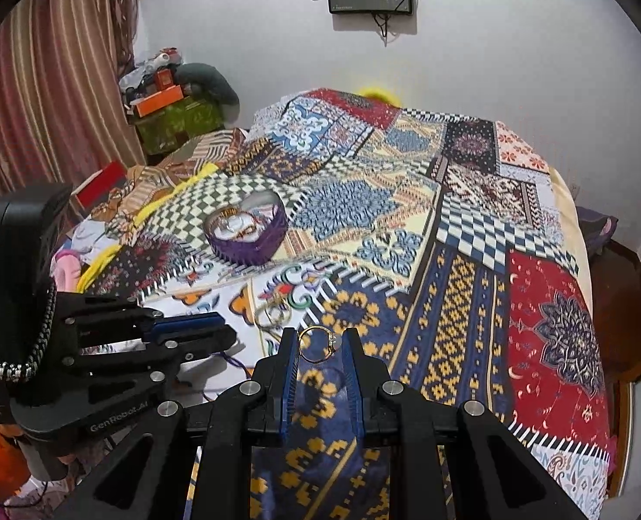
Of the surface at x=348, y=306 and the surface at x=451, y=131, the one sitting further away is the surface at x=451, y=131.
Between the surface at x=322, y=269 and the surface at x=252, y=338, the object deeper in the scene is the surface at x=322, y=269.
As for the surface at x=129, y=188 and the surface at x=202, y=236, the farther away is the surface at x=129, y=188.
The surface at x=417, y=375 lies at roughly fifteen centimetres from the camera.
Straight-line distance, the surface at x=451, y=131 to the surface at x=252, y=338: seventy centimetres.
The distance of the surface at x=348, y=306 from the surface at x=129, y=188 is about one hundred two centimetres.
